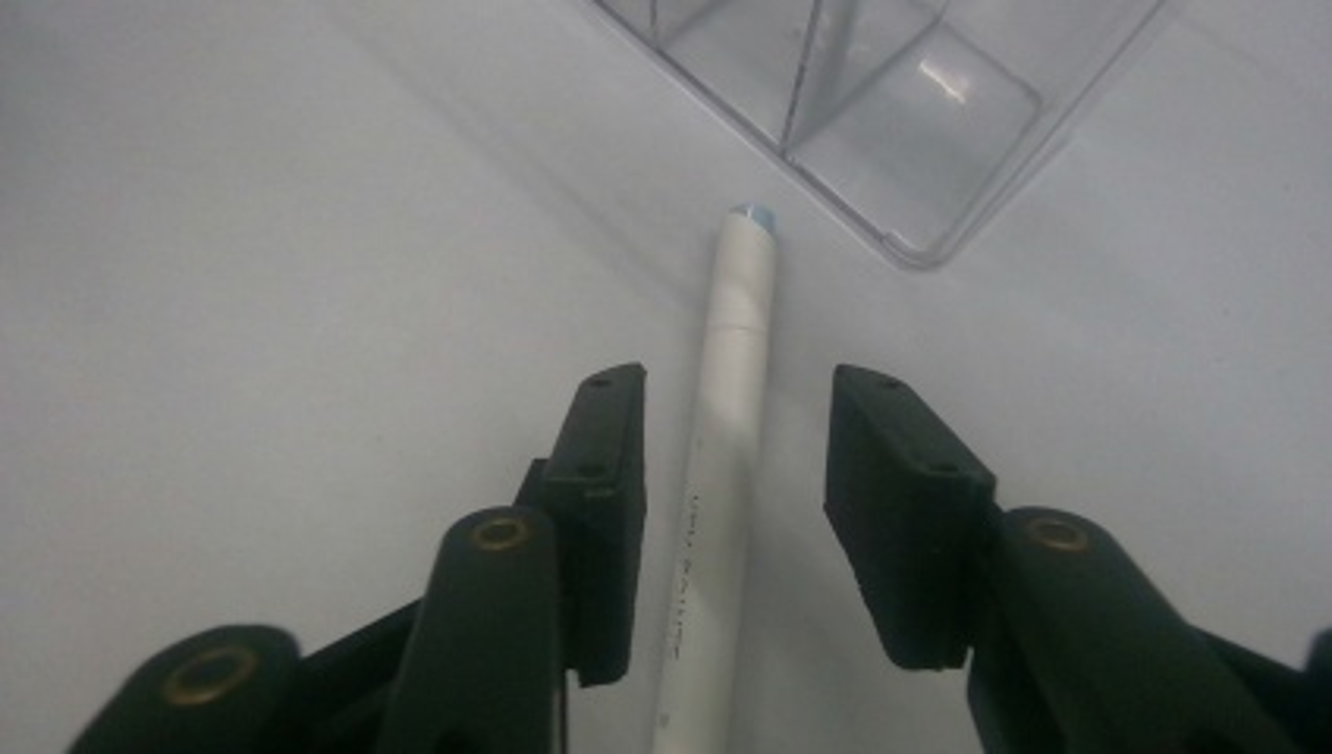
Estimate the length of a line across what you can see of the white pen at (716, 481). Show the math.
Real size ≈ 1.2 cm
Edge pixels: (686, 478), (752, 486)
Size in the image = sqrt((752 - 686)^2 + (486 - 478)^2) = 66 px
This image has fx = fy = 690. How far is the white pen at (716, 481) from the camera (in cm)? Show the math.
Distance = focal length * real size / size in the image = 690 * 1.2 / 66 = 12.5 cm
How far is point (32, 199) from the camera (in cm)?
15.2
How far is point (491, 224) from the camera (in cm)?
15.2
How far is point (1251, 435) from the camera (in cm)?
13.8
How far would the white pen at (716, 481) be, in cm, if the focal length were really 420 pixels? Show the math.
Distance = focal length * real size / size in the image = 420 * 1.2 / 66 = 7.6 cm
